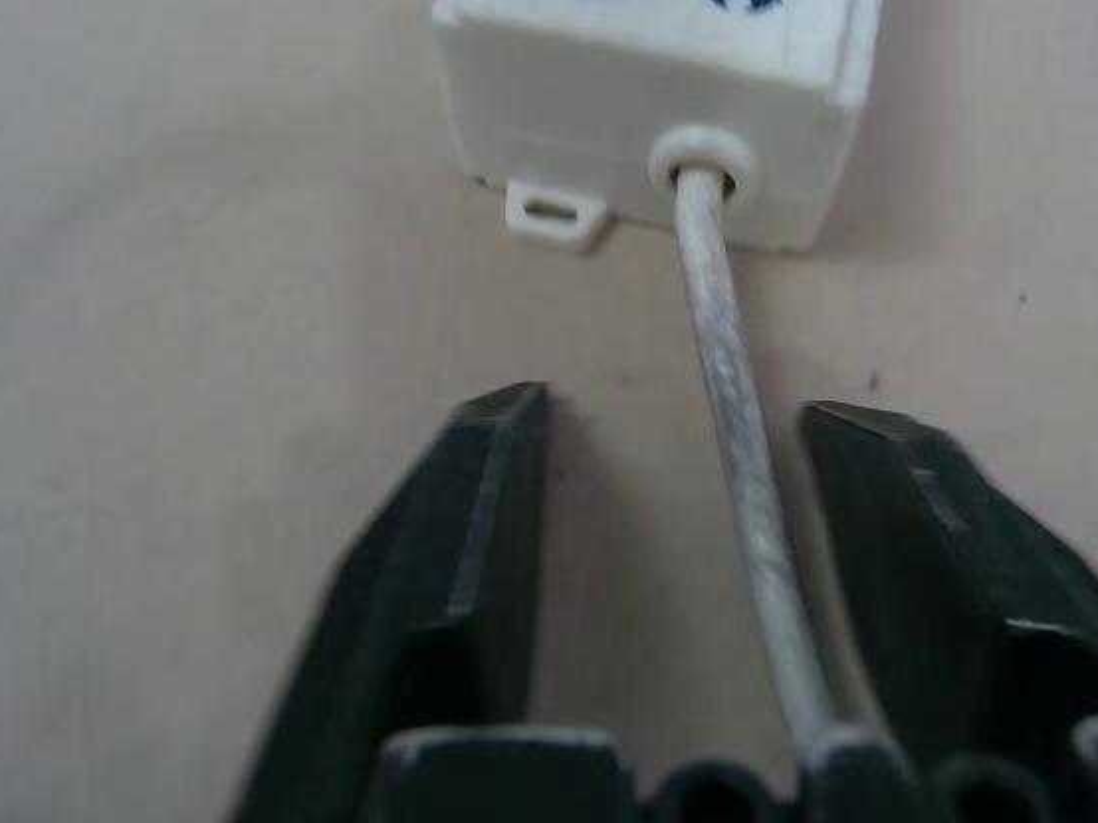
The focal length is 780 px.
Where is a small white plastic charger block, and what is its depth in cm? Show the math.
Location: (694, 28)
Edge pixels: (444, 60), (871, 60)
Apparent size = 871 - 444 = 427 px
Real size ≈ 6.1 cm
Distance = focal length · real size / apparent size = 780 · 6.1 / 427 = 11.1 cm
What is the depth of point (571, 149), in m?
0.12
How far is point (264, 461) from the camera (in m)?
0.11
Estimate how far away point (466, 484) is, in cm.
7.2
